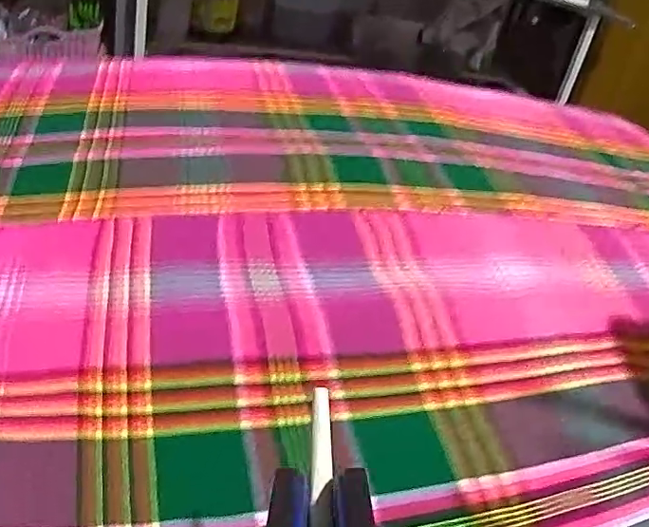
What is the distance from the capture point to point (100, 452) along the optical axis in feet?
0.643

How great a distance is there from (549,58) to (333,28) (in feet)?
1.926

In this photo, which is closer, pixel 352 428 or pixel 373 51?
pixel 352 428

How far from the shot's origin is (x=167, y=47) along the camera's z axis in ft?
4.454

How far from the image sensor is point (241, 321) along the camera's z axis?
0.849 ft

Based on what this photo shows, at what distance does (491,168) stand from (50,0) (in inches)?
38.82

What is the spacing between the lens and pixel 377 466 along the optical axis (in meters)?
0.215

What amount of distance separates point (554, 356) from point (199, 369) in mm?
175

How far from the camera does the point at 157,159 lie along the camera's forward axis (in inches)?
13.82

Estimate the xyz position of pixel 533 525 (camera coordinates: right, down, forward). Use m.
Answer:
(0.084, 0.102, 0.204)

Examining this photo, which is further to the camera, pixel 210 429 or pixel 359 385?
pixel 359 385

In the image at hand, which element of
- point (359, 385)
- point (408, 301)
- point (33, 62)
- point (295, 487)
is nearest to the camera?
point (295, 487)

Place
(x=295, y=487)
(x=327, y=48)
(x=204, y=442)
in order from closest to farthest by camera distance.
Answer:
(x=295, y=487), (x=204, y=442), (x=327, y=48)

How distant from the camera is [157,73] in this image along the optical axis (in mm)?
457

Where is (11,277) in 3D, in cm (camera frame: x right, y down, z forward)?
(-15.0, 0.3, 25.2)

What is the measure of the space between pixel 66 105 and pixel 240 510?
33.1 centimetres

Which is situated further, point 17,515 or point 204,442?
point 204,442

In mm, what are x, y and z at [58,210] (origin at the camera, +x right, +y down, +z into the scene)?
(-145, -32, 296)

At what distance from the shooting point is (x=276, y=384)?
0.237 metres

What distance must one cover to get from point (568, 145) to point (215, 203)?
35.6 cm

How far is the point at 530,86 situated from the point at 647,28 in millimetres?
389

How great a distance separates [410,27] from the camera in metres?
1.474

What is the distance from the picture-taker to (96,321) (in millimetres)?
242
